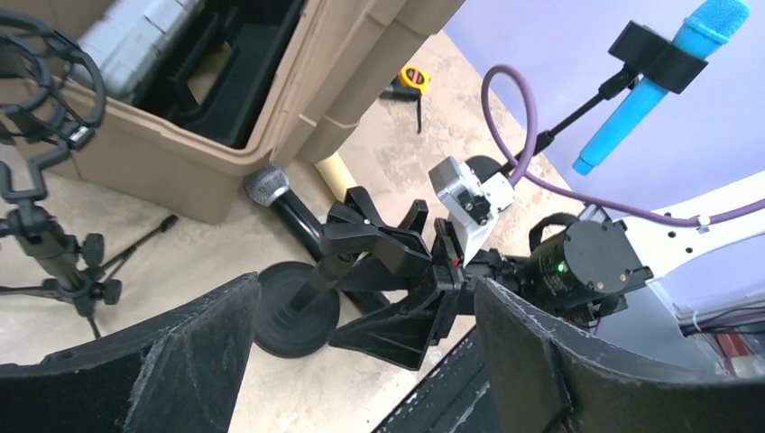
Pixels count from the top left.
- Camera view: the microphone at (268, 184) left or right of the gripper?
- Left.
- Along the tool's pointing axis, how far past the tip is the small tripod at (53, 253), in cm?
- 6.0 cm.
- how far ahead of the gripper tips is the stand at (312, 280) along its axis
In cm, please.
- 11.4 cm.
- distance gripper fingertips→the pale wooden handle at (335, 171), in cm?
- 38.6 cm.
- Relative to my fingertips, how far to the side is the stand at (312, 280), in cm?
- 6.1 cm left.
